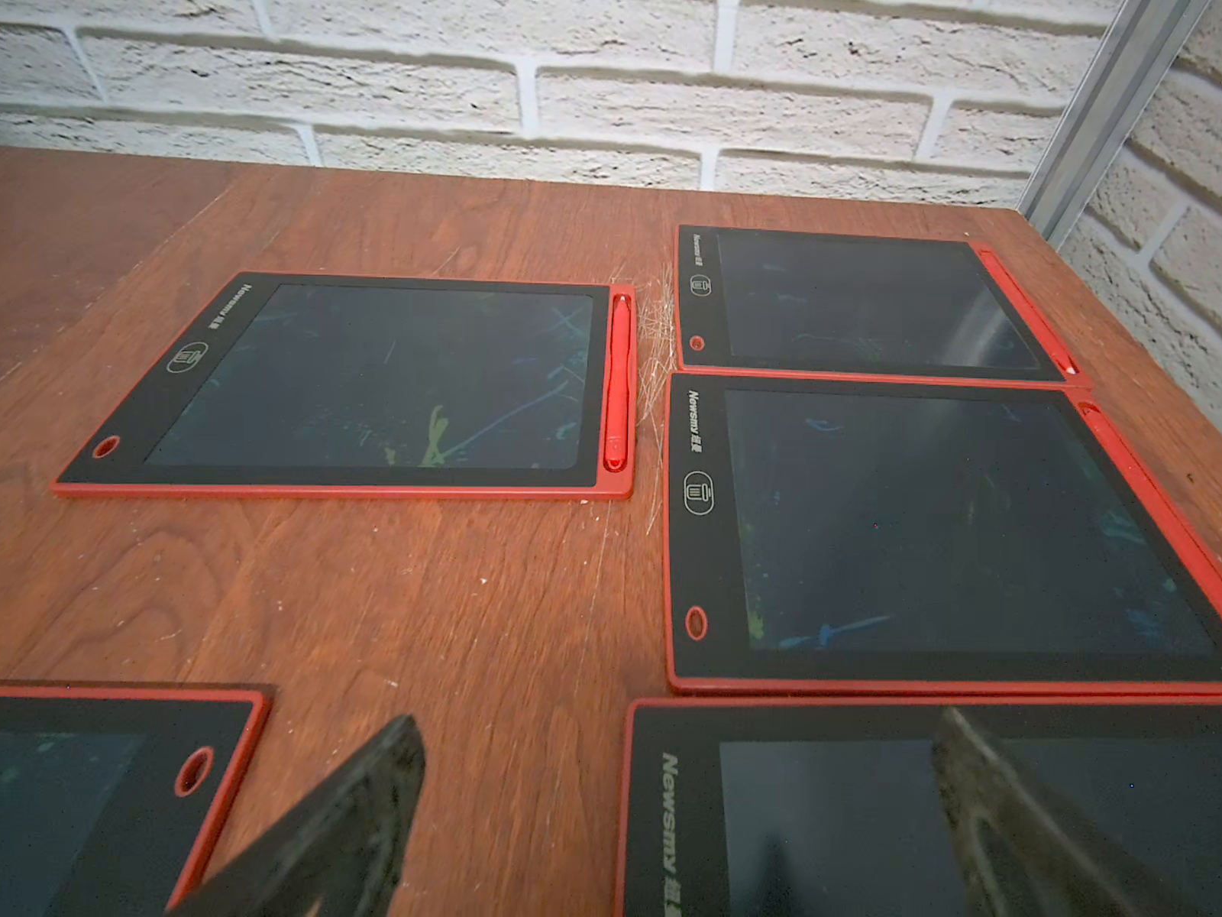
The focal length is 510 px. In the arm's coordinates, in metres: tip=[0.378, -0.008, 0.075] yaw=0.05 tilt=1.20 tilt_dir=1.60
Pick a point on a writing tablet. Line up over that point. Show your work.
Writing tablet: pixel (108, 772)
Spot straight below the gripper: (669, 810)
Error right in the picture ≈ -0.149 m
Error up in the picture ≈ 0.004 m
Picture right, in the arm's axes = (cos(yaw), sin(yaw)) = (cos(0.05), sin(0.05)) = (0.999, 0.050)
Picture up, in the arm's axes = (-sin(yaw), cos(yaw)) = (-0.050, 0.999)
Move = error right · picture right + error up · picture up = -0.149 · (0.999, 0.050) + 0.004 · (-0.050, 0.999) = (-0.149, -0.003) m
Target = tip + move = (0.378, -0.008) + (-0.149, -0.003) = (0.229, -0.011) m
Length of the move = √((-0.149)² + (-0.003)²) = 0.149 m
Lined up to begin with (within 0.02 m)? 0.149 ≥ 0.02, so no
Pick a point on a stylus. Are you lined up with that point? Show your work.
Stylus: pixel (617, 396)
Spot straight below the gripper: (669, 810)
Error right in the picture ≈ -0.029 m
Error up in the picture ≈ 0.149 m
Picture right, in the arm's axes = (cos(yaw), sin(yaw)) = (cos(0.05), sin(0.05)) = (0.999, 0.050)
Picture up, in the arm's axes = (-sin(yaw), cos(yaw)) = (-0.050, 0.999)
Move = error right · picture right + error up · picture up = -0.029 · (0.999, 0.050) + 0.149 · (-0.050, 0.999) = (-0.036, 0.147) m
Target = tip + move = (0.378, -0.008) + (-0.036, 0.147) = (0.342, 0.139) m
Length of the move = √((-0.036)² + 0.147²) = 0.151 m
Lined up (within 0.02 m)? 0.151 ≥ 0.02, so no
